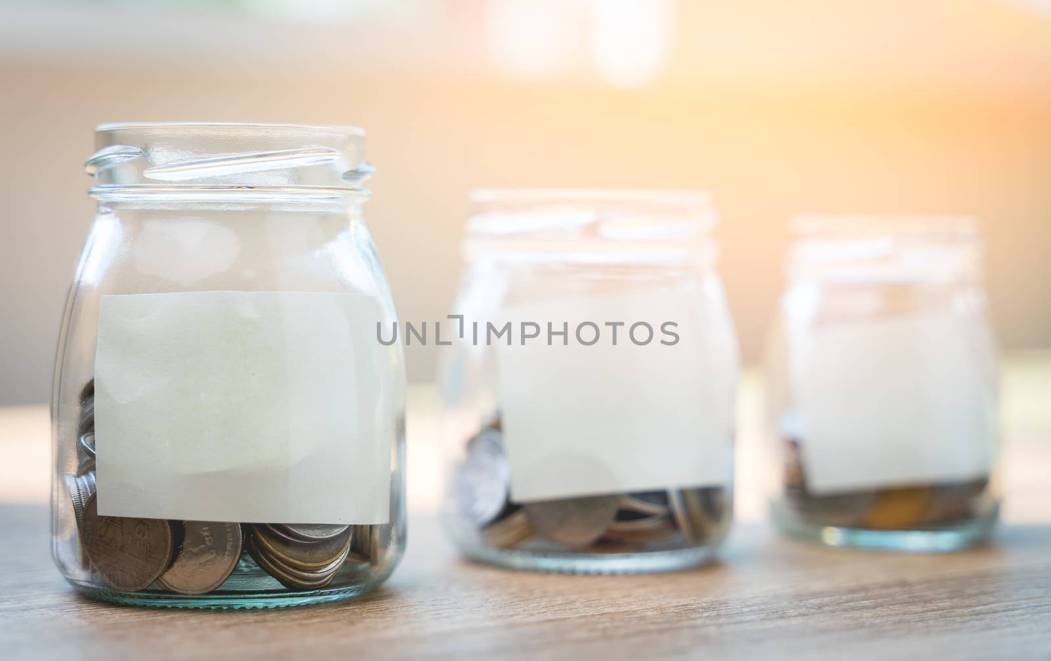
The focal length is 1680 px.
Question: Please tell me how long the gold colored coin at pixel (900, 508) is.
Answer: Roughly 0.022m at its longest.

Question: The coin inside jar at pixel (302, 549) — depth?
Answer: I'd estimate 0.397m.

Question: how long the coin inside jar at pixel (302, 549) in real life
Answer: Roughly 0.022m.

